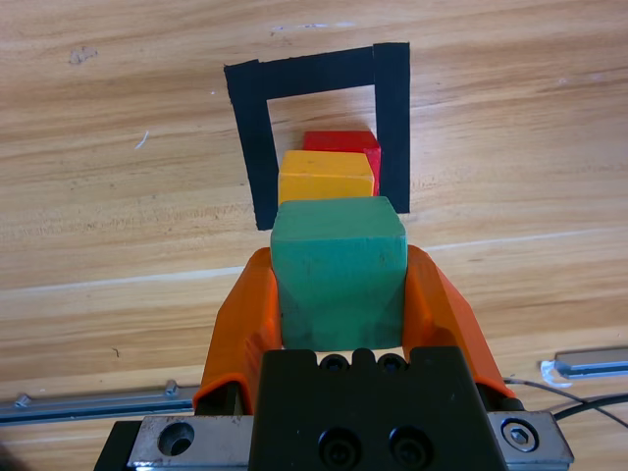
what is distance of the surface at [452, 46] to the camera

208 millimeters

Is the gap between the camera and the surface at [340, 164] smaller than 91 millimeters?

no

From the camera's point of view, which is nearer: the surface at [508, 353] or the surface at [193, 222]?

the surface at [193, 222]

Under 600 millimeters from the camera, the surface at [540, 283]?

yes

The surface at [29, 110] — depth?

224 millimeters

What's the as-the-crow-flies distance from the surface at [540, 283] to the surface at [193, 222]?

252 millimeters

